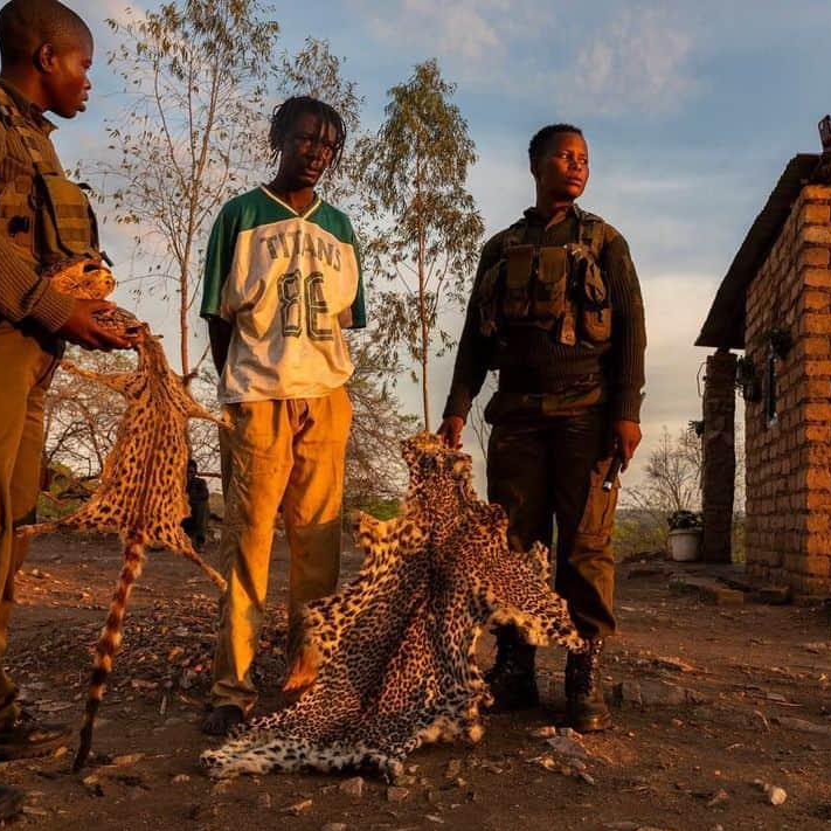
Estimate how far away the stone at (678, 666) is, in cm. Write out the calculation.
Edge pixels: (652, 659), (698, 670)
Real size ≈ 23.0 cm
Apparent size = √((698 - 652)² + (670 - 659)²) = 47 px
Focal length ≈ 850 px
Distance from the camera = focal length × real size / apparent size = 850 × 23.0 / 47 = 416.0 cm
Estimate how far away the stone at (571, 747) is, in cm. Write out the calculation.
Edge pixels: (546, 742), (591, 752)
Real size ≈ 14.3 cm
Apparent size = √((591 - 546)² + (752 - 742)²) = 46 px
Distance from the camera = focal length × real size / apparent size = 850 × 14.3 / 46 = 264.2 cm
